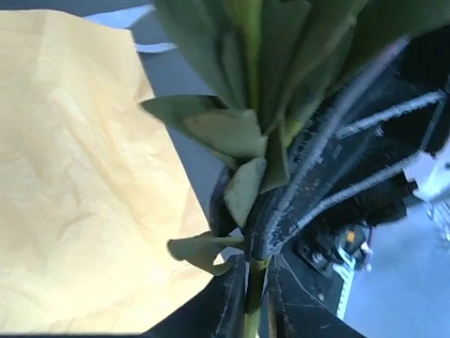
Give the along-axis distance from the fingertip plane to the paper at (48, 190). approx. 14.9 centimeters
